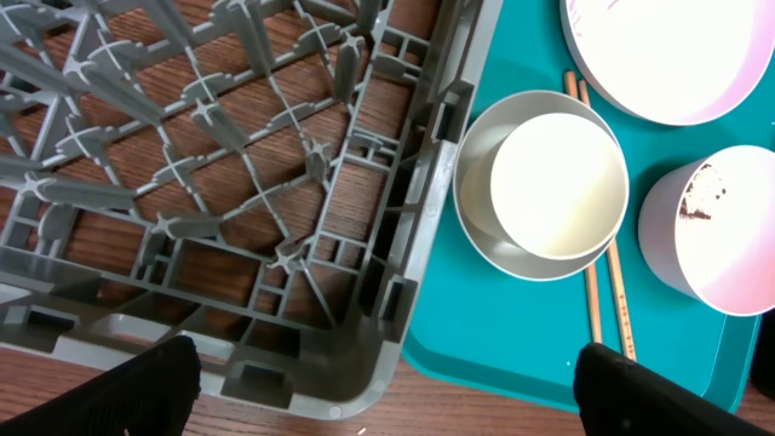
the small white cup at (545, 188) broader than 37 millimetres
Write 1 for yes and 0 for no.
1
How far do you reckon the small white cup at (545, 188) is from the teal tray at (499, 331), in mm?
131 millimetres
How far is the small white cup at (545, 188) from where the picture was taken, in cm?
21 centimetres
